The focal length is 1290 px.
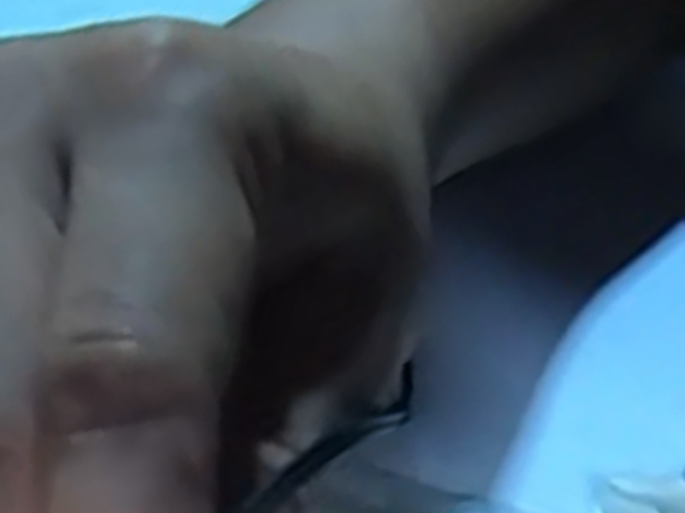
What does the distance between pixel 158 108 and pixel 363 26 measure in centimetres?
9.5

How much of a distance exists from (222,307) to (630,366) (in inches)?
7.69

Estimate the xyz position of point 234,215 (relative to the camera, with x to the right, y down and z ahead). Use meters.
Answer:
(-0.014, -0.005, 0.161)

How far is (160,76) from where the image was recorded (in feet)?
0.538

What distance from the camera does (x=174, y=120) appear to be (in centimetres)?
16.1

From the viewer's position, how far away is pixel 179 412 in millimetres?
145

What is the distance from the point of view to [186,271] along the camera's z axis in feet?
0.500

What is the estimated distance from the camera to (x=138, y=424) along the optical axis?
0.472 ft

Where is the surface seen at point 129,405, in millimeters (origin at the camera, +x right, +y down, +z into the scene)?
(-24, 17, 144)

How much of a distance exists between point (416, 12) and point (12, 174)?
0.116 m

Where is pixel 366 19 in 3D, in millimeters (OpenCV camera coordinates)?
(4, -46, 254)

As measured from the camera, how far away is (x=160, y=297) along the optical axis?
5.88 inches

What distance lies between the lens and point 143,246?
152 millimetres

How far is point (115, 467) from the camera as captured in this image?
0.143m

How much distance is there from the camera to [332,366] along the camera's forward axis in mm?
188
